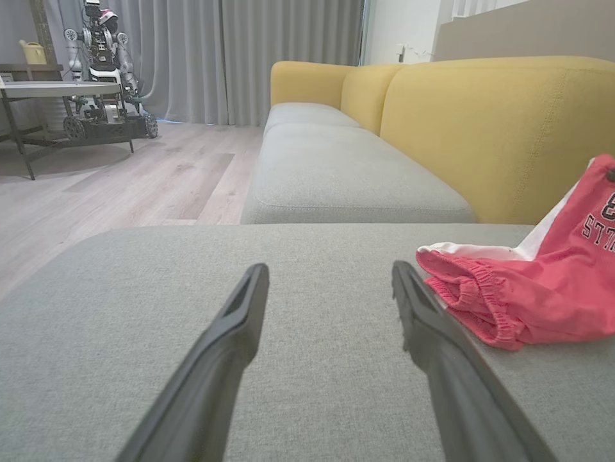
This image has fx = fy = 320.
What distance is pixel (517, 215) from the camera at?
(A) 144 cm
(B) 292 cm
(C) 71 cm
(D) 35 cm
C
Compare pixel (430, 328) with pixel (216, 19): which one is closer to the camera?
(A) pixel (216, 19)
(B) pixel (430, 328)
B
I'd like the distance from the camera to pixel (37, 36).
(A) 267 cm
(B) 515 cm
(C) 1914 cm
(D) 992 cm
A
